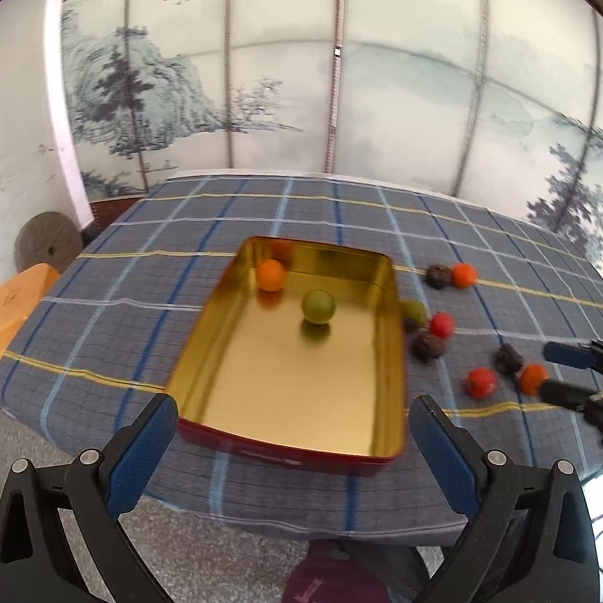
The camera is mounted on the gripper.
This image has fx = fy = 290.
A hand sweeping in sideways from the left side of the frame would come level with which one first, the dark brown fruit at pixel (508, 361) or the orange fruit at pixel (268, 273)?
the orange fruit

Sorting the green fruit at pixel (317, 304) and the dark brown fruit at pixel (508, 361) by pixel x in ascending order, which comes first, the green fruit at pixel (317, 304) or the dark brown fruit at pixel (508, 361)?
the green fruit

